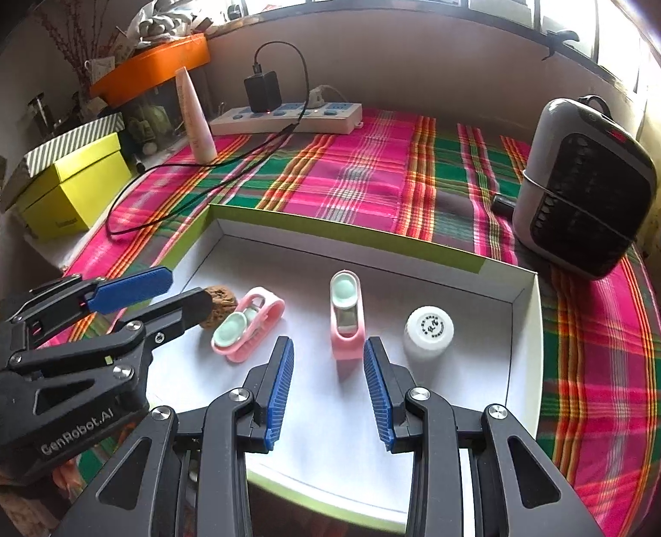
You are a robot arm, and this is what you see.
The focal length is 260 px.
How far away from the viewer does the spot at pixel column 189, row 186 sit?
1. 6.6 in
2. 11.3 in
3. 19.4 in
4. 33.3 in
2.
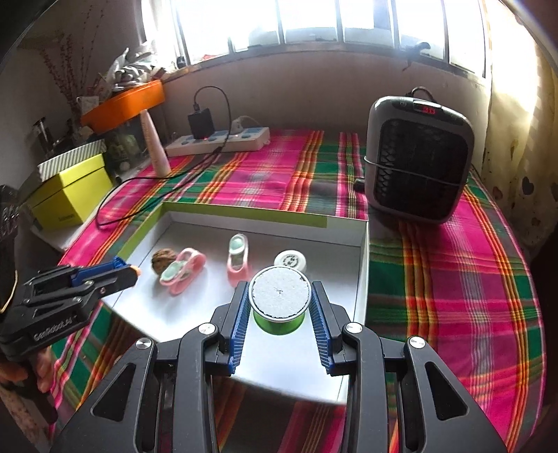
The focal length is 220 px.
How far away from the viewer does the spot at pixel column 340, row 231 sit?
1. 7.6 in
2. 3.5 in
1.
